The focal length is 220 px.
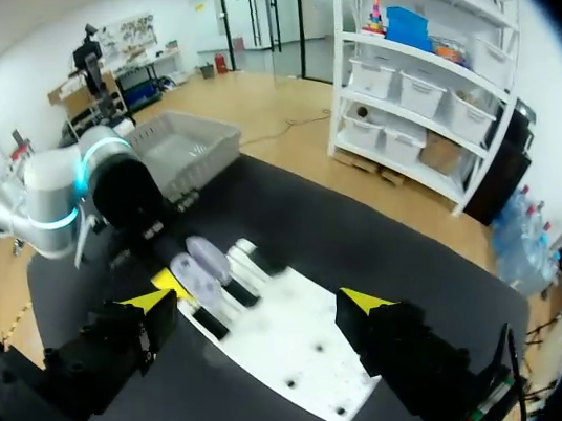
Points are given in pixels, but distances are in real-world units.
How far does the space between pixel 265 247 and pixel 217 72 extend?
4618 millimetres

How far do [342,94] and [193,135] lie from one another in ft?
3.76

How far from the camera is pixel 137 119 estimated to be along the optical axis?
2.63 meters

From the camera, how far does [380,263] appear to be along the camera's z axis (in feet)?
1.09

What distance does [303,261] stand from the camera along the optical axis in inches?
13.43

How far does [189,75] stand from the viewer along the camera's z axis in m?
3.83

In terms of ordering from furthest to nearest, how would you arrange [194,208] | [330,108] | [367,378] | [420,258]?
1. [330,108]
2. [194,208]
3. [420,258]
4. [367,378]

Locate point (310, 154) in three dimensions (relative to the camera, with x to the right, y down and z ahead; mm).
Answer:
(249, -462, 1782)

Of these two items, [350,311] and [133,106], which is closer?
[350,311]

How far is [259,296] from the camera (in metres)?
0.28

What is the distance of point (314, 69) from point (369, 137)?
7.802ft

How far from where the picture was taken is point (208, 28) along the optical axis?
3.20 m

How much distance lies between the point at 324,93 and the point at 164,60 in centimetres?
324.0

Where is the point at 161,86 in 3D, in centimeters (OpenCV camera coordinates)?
(-212.5, -230.6, 316.5)

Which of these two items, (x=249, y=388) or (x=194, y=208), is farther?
(x=194, y=208)

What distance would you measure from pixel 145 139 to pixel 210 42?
14.741ft

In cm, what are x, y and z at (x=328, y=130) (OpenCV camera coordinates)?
(47.3, -78.2, 204.0)

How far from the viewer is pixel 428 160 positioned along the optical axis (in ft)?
4.51

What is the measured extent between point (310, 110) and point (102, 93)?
7.378ft

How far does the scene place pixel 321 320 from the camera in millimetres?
272

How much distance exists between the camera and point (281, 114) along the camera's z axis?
228.6cm

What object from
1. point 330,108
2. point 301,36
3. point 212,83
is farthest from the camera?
point 212,83

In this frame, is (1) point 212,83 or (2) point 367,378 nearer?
(2) point 367,378
